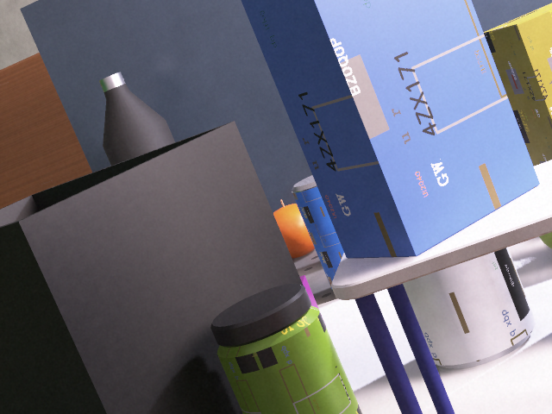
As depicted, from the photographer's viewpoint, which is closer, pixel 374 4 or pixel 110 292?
pixel 374 4

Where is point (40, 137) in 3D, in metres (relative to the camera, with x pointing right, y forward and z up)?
(-0.422, 1.749, 0.124)

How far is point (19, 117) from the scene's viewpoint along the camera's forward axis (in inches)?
68.84

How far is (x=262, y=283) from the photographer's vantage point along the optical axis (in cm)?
72.3

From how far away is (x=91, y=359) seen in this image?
61.3cm

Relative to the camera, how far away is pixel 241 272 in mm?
710

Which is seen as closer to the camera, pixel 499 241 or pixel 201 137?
pixel 499 241

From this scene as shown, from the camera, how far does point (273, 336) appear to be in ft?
2.031

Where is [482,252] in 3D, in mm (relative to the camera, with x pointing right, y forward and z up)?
(97, 457, -21)

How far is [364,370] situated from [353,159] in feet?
1.070

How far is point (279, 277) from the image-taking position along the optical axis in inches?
28.98

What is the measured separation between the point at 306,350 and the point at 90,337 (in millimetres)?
137

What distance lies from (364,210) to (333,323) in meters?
0.449

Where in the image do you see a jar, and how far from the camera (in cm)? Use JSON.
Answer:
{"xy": [282, 355], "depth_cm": 61.7}

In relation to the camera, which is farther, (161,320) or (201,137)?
(201,137)

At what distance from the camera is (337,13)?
1.505 feet

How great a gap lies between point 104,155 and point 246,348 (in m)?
0.814

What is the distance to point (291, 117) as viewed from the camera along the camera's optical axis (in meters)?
0.513
